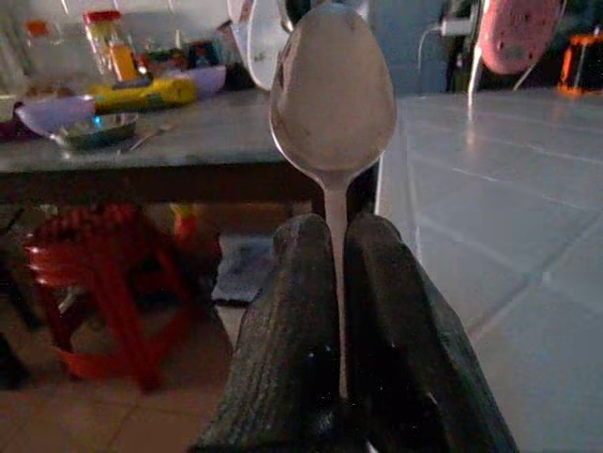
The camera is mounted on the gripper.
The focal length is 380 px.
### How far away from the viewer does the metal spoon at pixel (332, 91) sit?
11.9cm

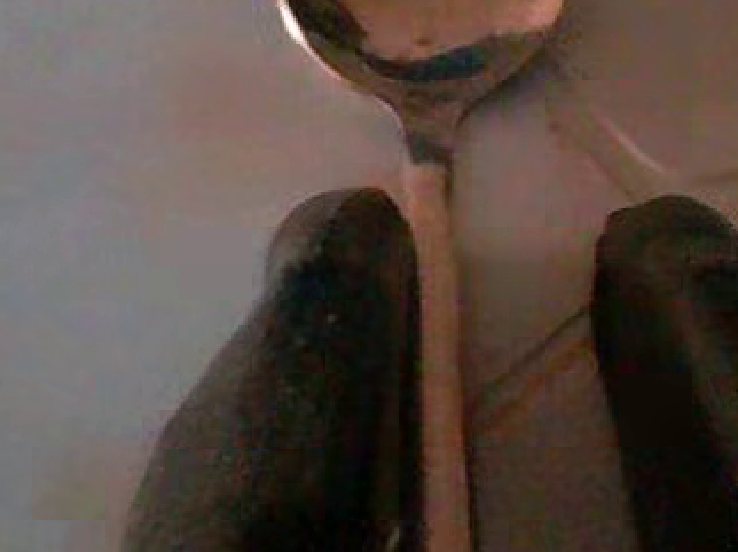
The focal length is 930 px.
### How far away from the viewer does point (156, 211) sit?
11.1cm

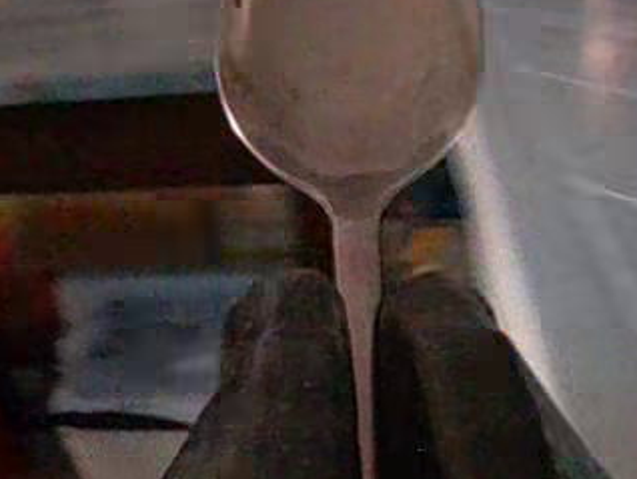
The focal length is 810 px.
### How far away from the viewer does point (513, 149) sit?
32.2cm

